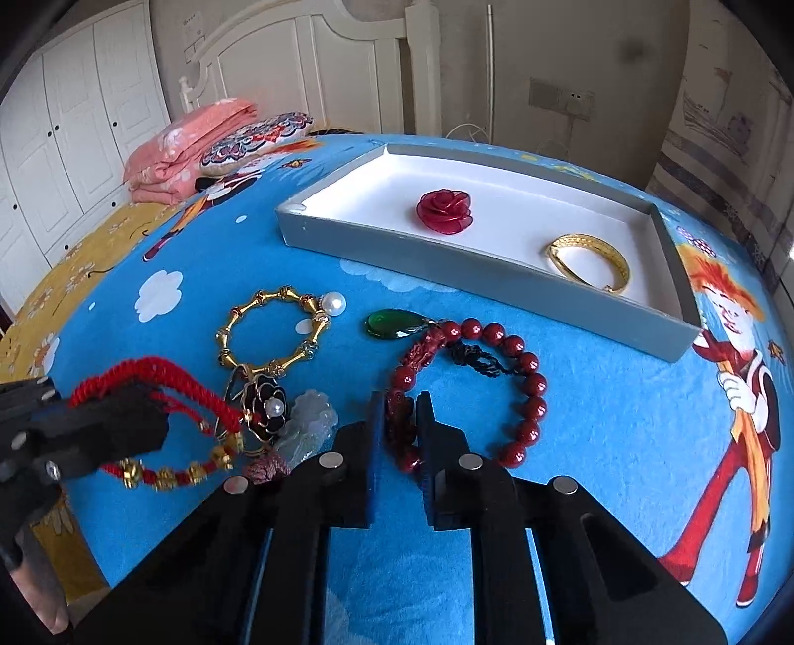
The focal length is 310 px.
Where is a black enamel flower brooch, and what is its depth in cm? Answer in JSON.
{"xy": [266, 402], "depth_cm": 12.1}
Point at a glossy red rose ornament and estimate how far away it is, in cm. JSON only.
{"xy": [444, 211], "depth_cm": 21.0}
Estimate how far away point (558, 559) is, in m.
0.05
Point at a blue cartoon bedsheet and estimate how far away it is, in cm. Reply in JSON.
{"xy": [621, 422], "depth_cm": 11.8}
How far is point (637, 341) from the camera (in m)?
0.14
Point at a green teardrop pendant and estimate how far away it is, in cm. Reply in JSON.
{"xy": [392, 325], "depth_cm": 16.3}
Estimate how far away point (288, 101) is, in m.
0.92
